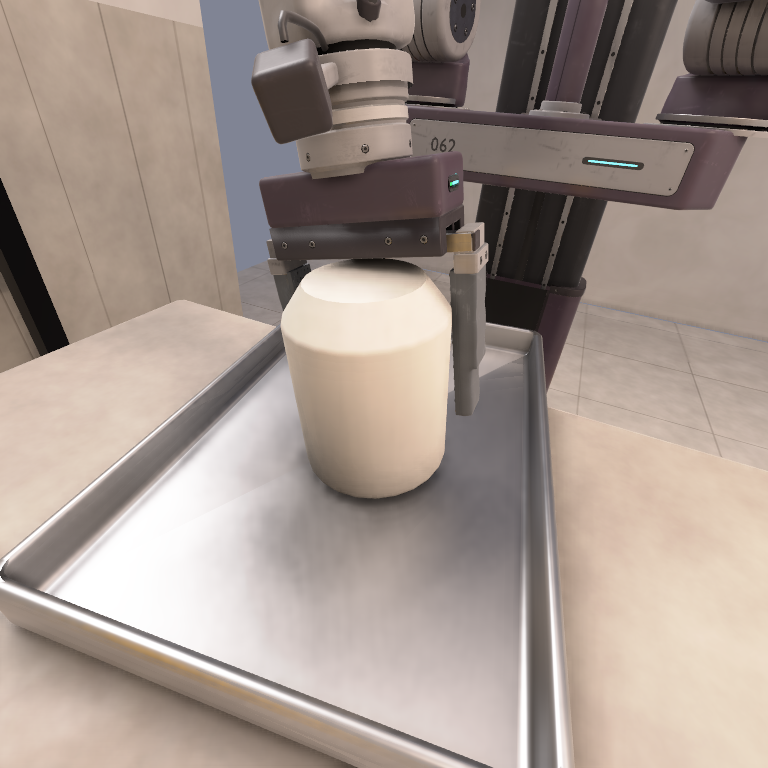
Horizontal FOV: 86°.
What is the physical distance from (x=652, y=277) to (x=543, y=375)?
3223 millimetres

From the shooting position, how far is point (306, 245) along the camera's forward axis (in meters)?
0.25

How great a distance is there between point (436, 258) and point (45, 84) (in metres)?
2.83

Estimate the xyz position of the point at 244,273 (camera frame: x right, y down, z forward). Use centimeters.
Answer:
(-110.7, -87.7, 323.5)

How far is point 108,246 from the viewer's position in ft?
4.31

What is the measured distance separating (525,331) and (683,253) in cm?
313.6

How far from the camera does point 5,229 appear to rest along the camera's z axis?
38.40 inches

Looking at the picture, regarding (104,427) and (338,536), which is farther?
(104,427)

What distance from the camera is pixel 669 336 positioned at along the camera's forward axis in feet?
9.17

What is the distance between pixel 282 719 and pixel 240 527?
0.11 meters

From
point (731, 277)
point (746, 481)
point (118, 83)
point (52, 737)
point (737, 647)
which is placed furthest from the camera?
point (731, 277)

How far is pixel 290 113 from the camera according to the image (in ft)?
0.49

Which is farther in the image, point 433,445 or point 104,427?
point 104,427

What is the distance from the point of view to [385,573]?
226mm

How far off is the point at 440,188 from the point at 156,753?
0.28 metres

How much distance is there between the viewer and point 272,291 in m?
2.98

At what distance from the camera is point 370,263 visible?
24.8 centimetres

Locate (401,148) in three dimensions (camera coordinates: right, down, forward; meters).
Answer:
(0.009, -0.123, 0.213)

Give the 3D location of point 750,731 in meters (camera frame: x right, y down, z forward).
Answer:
(0.166, 0.157, 0.184)

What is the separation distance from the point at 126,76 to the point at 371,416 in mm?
1568

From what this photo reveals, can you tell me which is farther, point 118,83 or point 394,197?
point 118,83

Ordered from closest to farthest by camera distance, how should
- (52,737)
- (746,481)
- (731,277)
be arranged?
(52,737), (746,481), (731,277)

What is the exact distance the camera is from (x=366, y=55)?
0.603ft
